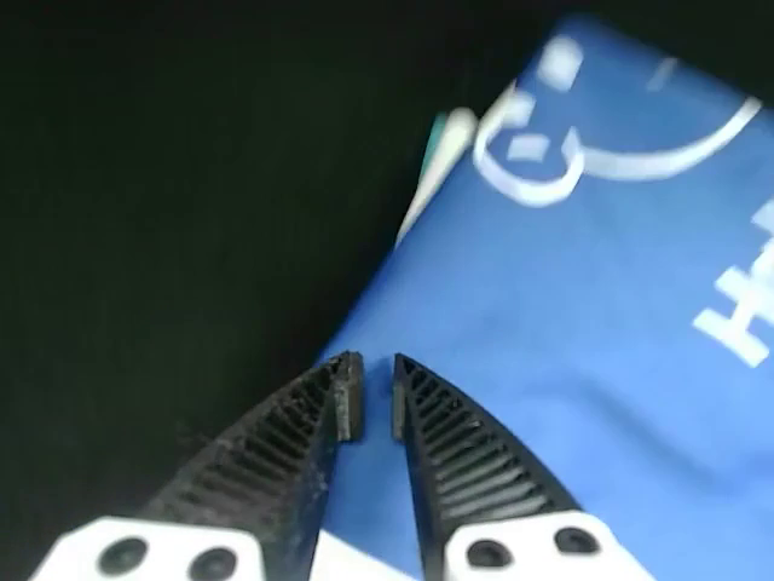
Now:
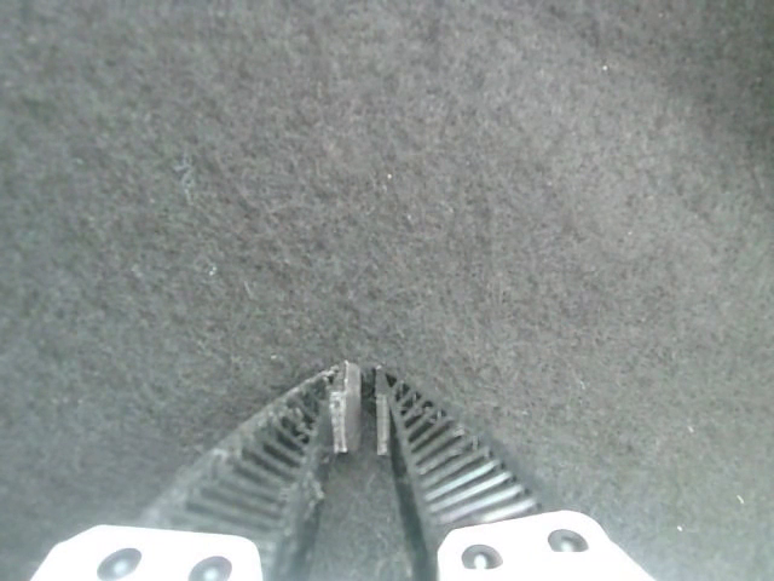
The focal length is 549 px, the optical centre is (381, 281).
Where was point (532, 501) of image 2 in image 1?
on the gripper
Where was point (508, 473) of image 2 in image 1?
on the gripper
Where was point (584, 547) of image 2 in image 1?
on the gripper
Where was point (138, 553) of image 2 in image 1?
on the gripper
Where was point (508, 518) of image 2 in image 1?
on the gripper
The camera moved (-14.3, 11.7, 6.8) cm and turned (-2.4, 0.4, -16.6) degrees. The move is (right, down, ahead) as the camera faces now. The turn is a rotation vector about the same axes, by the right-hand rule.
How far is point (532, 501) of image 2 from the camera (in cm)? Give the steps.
In image 1: it moves with the camera, so can't triangulate
Estimated depth ≈ 9.0 cm
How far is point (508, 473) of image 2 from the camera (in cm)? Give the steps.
In image 1: it moves with the camera, so can't triangulate
Estimated depth ≈ 9.5 cm
